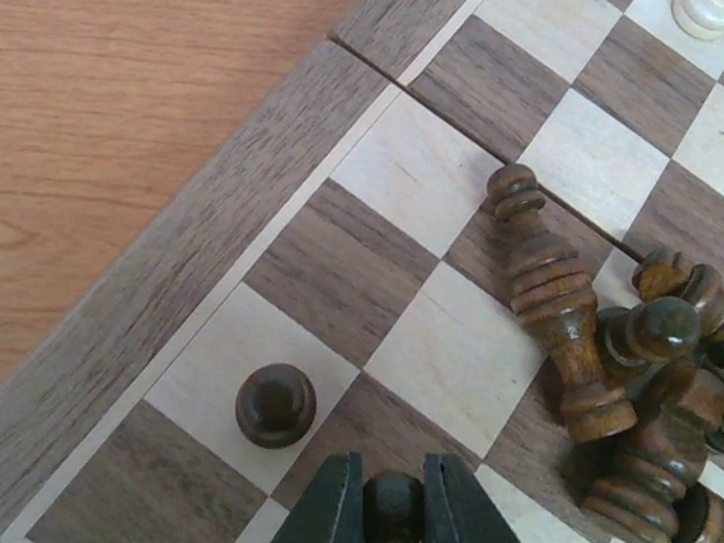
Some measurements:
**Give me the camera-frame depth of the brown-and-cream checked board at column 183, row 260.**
12.2 centimetres

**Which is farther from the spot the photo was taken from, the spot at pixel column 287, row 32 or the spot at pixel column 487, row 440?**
the spot at pixel column 287, row 32

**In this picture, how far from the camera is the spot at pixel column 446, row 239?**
13.0 centimetres

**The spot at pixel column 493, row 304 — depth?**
12.7 centimetres

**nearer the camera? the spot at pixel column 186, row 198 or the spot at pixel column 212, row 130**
the spot at pixel column 186, row 198

